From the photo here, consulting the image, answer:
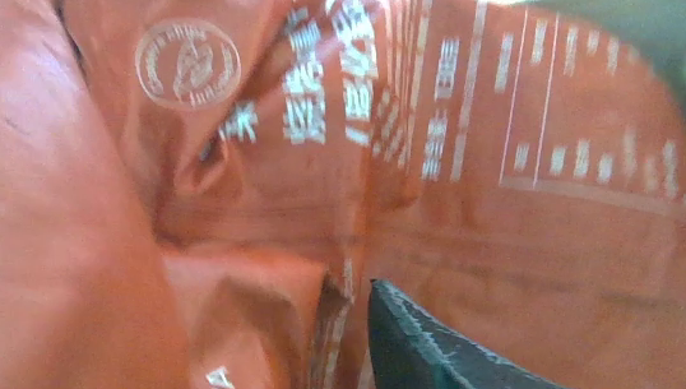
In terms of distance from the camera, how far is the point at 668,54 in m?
0.19

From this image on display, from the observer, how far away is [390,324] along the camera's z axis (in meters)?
0.12

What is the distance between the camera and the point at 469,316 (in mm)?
148

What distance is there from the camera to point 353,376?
135mm

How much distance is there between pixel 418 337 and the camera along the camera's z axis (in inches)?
4.18

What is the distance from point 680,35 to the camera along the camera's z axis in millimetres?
188

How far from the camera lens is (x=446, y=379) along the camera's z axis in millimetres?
86

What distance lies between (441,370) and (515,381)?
1.1 cm

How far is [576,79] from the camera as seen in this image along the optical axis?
0.16 meters

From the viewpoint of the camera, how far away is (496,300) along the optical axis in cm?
14.9

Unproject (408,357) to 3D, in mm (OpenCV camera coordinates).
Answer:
(11, 29, 98)

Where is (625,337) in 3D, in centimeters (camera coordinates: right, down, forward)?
(7.2, 3.7, 14.7)

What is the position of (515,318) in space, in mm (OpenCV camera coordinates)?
(45, 33, 148)
